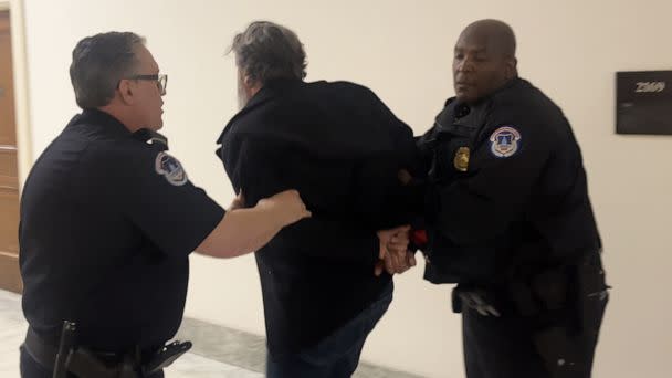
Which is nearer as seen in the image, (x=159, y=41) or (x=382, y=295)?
(x=382, y=295)

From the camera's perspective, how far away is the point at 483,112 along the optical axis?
173 cm

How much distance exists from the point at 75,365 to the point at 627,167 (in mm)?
1880

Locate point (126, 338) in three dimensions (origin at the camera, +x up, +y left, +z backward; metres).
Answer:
(-0.35, 0.49, -1.58)

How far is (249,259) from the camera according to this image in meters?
3.50

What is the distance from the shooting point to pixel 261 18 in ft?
10.9

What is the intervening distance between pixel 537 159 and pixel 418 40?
131 cm

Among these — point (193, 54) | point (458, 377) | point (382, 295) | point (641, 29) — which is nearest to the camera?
point (382, 295)

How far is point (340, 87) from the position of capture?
1733 millimetres

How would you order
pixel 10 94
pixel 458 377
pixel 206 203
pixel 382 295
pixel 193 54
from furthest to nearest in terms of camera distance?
pixel 10 94 → pixel 193 54 → pixel 458 377 → pixel 382 295 → pixel 206 203

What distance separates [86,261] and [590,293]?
1213 mm

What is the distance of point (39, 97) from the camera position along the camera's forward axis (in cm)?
434

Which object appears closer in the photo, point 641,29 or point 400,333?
point 641,29

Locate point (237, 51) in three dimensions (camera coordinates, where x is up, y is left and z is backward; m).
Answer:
(0.36, 0.26, -1.73)

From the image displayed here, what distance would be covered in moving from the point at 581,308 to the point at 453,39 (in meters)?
1.37

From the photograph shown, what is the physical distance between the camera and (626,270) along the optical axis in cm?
240

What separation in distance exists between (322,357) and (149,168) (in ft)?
2.18

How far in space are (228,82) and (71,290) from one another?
210 cm

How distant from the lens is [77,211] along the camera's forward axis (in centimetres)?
148

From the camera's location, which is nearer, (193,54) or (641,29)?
(641,29)

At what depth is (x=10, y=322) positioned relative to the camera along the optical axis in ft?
13.6

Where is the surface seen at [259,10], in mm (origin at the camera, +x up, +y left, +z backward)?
(880, 379, -3301)

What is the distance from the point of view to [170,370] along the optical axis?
3377 millimetres
